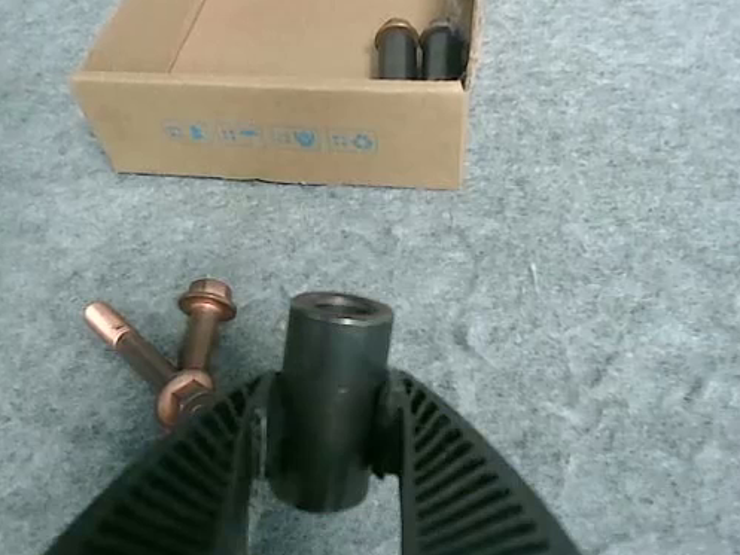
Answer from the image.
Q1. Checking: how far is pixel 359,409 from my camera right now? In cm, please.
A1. Around 11.9cm.

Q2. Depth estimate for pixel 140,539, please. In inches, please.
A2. Around 3.3in.

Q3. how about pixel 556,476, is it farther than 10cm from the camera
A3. Yes.

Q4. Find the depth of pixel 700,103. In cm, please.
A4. Around 28.4cm.

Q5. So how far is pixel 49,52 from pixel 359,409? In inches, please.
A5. Around 12.7in.

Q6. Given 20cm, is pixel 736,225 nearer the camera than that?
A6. No.

